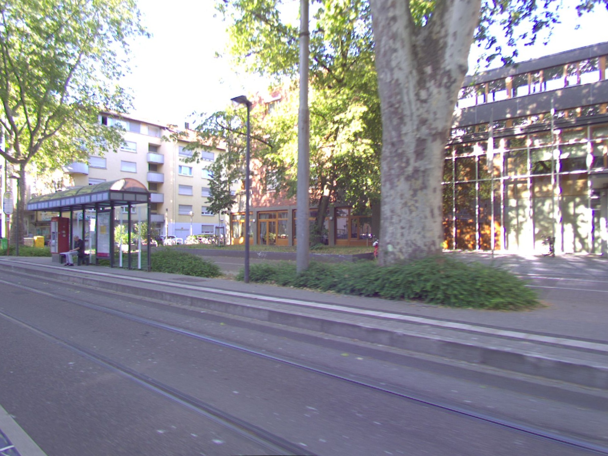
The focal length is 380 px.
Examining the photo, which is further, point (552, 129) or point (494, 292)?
point (552, 129)

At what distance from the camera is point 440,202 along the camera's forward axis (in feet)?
23.5

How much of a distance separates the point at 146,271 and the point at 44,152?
2525 centimetres

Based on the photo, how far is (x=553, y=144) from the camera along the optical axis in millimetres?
22448

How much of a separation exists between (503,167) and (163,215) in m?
42.9

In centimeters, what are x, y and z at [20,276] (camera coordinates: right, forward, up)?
(-1004, 1273, -165)

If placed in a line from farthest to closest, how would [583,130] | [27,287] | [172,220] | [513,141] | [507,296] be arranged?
1. [172,220]
2. [513,141]
3. [583,130]
4. [27,287]
5. [507,296]

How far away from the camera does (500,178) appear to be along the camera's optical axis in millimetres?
23891

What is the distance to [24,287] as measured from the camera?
10.9m

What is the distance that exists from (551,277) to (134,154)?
163 ft

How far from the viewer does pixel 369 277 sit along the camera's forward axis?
729cm

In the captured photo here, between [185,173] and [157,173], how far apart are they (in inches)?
170

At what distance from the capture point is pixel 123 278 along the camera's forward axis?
33.7ft

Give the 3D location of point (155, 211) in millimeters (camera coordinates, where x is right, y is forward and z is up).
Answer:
(-21431, 53287, 2260)

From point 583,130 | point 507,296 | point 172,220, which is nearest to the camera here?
point 507,296

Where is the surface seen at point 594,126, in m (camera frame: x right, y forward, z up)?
(15.40, 21.37, 5.23)

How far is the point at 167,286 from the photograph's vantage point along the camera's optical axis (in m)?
8.52

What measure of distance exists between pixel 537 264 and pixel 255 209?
21.9 meters

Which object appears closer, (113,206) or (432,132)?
(432,132)

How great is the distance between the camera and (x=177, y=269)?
12.1m

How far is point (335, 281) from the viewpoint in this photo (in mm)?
7949

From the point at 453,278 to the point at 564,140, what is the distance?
2075cm

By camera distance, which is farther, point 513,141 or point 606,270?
point 513,141
